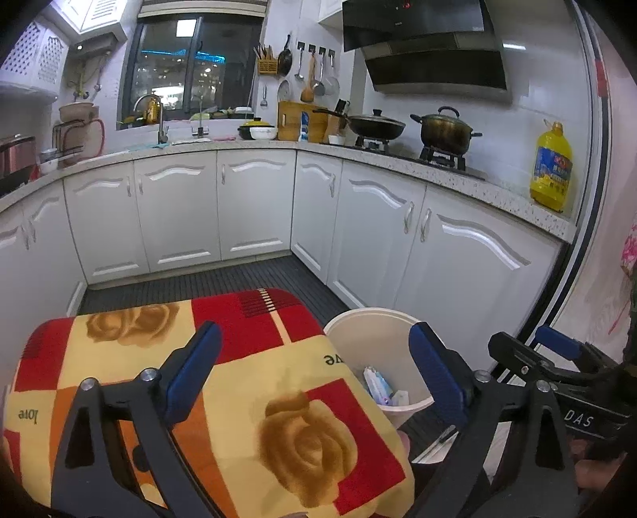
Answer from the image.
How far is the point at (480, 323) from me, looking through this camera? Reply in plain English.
Along the camera's viewing axis, the point at (480, 323) is 22.5 in out.
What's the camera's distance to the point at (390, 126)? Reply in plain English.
From the lens, the point at (390, 126) is about 41.6 in away.
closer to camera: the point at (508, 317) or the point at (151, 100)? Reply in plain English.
Of the point at (508, 317) and the point at (151, 100), the lower depth value goes to the point at (508, 317).
